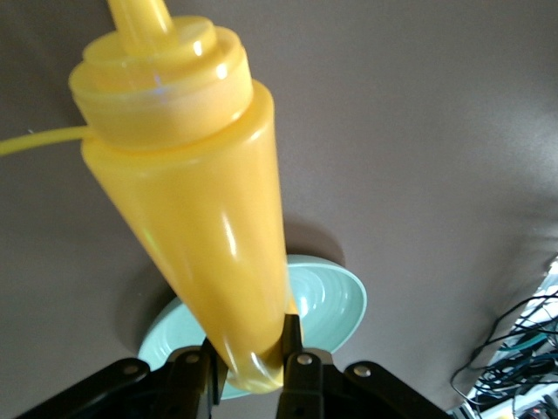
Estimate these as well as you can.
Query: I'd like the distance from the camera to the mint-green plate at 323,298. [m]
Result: Measured from the camera, the mint-green plate at 323,298 is 0.32 meters away.
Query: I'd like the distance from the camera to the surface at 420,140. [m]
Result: Measured from the camera, the surface at 420,140 is 0.24 meters away.
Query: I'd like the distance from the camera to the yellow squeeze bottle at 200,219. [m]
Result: Measured from the camera, the yellow squeeze bottle at 200,219 is 0.07 meters away.
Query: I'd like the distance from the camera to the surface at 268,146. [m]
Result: Measured from the camera, the surface at 268,146 is 0.08 meters away.
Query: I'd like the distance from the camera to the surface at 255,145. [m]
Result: Measured from the camera, the surface at 255,145 is 0.07 meters away.
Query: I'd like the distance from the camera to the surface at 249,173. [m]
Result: Measured from the camera, the surface at 249,173 is 0.07 meters away.
